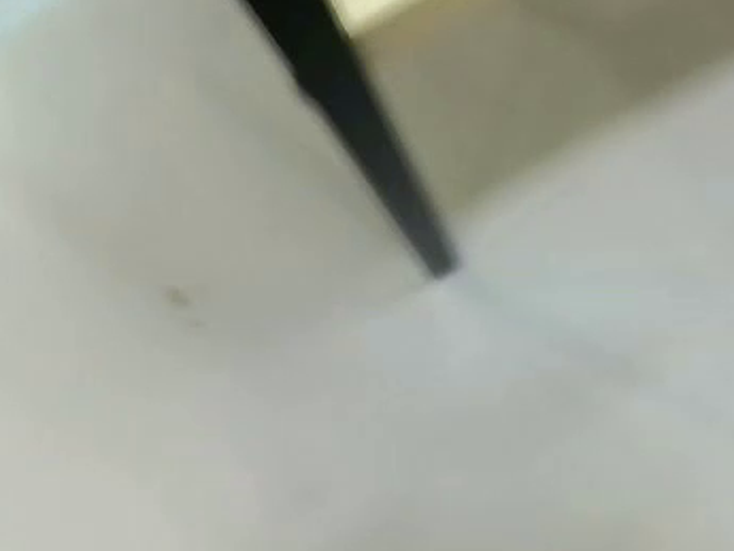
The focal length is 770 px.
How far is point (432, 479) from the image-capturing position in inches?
10.41

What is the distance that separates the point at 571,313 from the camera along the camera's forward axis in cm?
26.4

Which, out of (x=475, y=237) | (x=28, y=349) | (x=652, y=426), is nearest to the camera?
(x=652, y=426)

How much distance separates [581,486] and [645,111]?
0.140 meters

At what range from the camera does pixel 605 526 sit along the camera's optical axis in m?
0.249

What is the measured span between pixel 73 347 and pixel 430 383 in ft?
0.489

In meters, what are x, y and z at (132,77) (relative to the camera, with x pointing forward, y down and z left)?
(0.322, -0.088, 0.104)

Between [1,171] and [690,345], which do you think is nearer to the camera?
[690,345]

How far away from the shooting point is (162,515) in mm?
283

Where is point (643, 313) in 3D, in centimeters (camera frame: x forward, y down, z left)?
(25.9, 1.2, -9.7)

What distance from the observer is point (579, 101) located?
0.278m

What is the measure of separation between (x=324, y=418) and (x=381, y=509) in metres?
0.039

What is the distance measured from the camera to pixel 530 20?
0.288 metres

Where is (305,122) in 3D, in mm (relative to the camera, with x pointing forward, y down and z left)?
(300, -60, 25)

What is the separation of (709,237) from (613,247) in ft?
0.118

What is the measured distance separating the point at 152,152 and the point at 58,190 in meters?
0.048

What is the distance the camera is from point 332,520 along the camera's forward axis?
269mm

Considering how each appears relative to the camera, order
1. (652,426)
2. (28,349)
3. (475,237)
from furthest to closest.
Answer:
1. (28,349)
2. (475,237)
3. (652,426)

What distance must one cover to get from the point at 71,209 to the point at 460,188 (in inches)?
6.51

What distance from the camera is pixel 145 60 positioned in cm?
32.3

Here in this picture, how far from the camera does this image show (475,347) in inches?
10.61

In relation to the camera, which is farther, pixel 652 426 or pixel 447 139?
pixel 447 139
